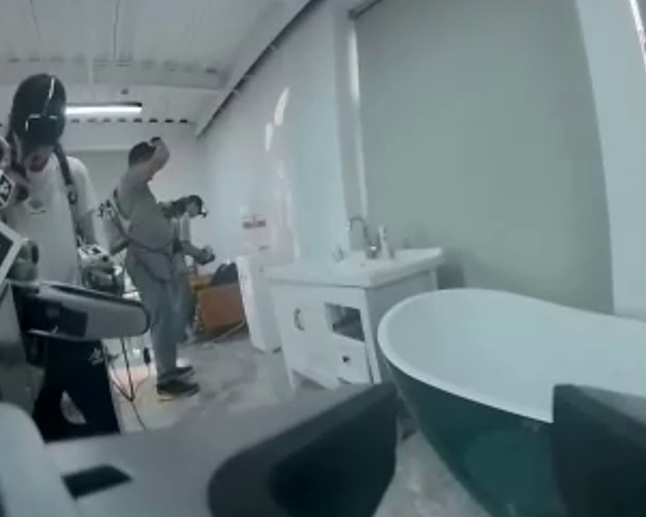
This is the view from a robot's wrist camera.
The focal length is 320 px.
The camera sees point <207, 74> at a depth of 3.72 m.
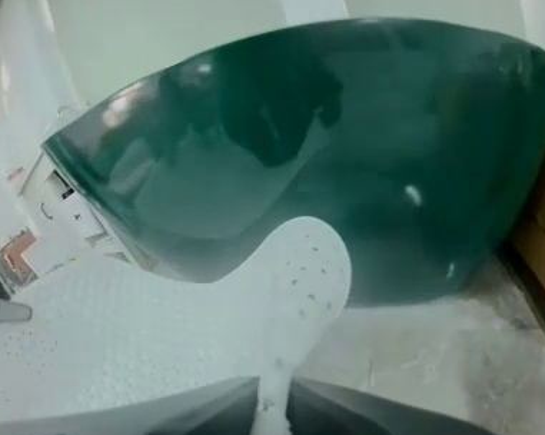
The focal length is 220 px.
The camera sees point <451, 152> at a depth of 0.25 m.
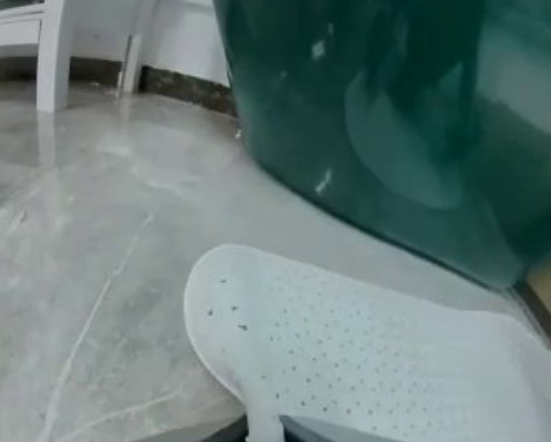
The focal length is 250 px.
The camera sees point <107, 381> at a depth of 0.11 m.
